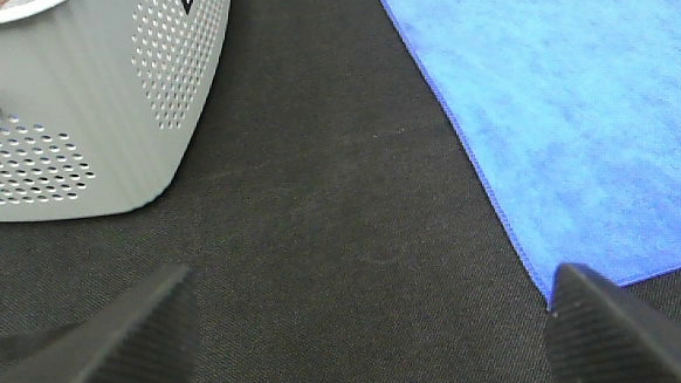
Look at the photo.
What is the depth gap between the gripper fingertips and the basket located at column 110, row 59, along the approach direction only (centimetres)? Roughly 24.5 cm.
How big is the sideways gap from the hand to the basket, and which way (centimetres)? 15.3 cm to the left.
